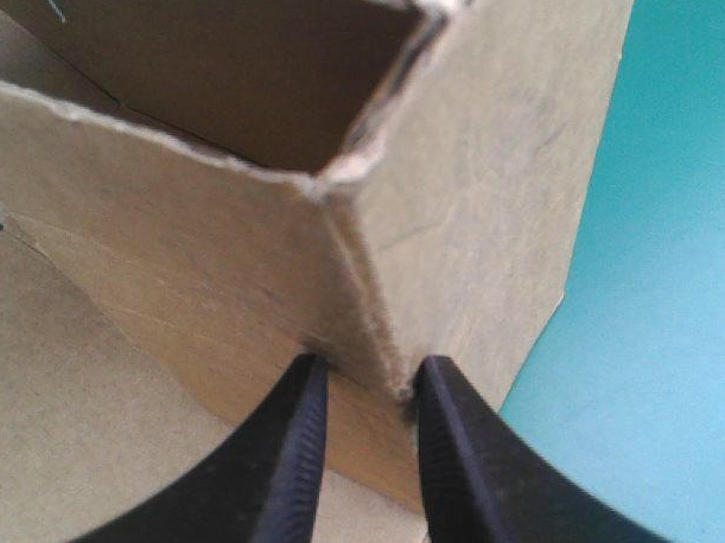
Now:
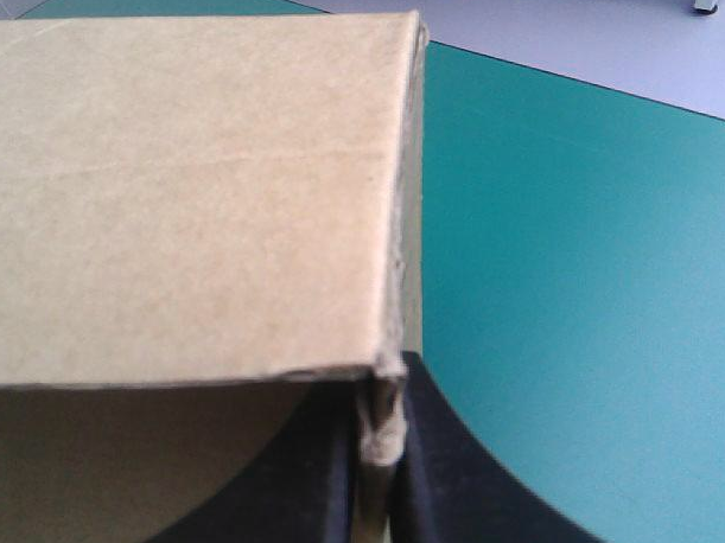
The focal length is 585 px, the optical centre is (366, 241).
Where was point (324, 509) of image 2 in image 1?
on the gripper
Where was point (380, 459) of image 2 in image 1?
moved
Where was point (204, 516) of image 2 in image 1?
on the gripper
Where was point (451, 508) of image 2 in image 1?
on the gripper
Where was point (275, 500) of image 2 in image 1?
on the gripper
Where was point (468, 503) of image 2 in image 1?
on the gripper
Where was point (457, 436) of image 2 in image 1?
on the gripper
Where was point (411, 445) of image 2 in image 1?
on the gripper
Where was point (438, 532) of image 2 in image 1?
on the gripper
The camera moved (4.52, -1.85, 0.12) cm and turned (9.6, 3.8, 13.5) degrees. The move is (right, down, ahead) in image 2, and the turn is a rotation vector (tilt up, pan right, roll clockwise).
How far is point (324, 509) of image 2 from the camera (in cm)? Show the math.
In image 1: it moves with the camera, so can't triangulate
Depth: about 6.8 cm
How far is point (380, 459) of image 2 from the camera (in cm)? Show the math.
In image 1: it moved, so can't triangulate
Depth: about 8.0 cm
